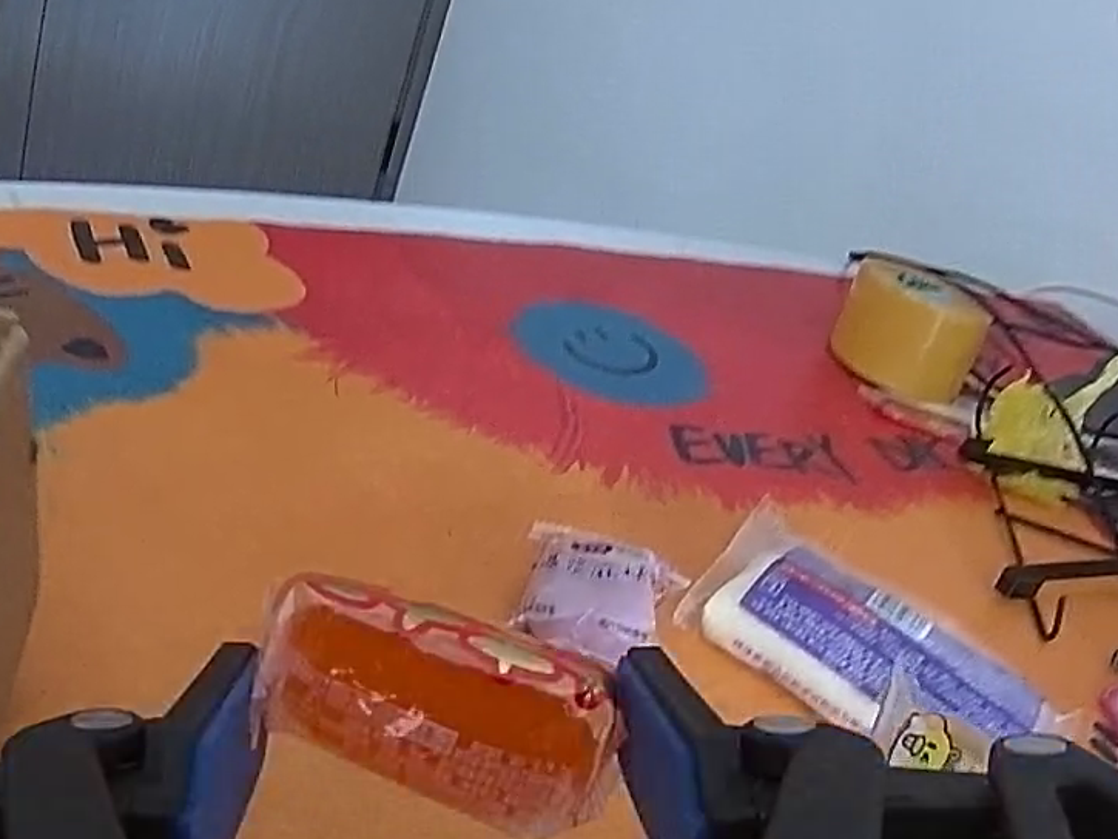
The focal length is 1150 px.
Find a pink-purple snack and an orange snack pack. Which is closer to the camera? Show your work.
Pink-purple snack: pixel (599, 591), depth ≈ 33.4 cm
Orange snack pack: pixel (437, 707), depth ≈ 13.4 cm
Compare the depths: 13.4 < 33.4
Closer to the camera: orange snack pack
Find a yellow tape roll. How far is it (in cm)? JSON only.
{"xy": [904, 330], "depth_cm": 56.7}
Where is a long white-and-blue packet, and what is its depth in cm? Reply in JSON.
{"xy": [868, 640], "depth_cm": 33.9}
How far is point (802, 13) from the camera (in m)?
1.210
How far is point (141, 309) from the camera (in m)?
0.449
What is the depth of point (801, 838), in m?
0.082
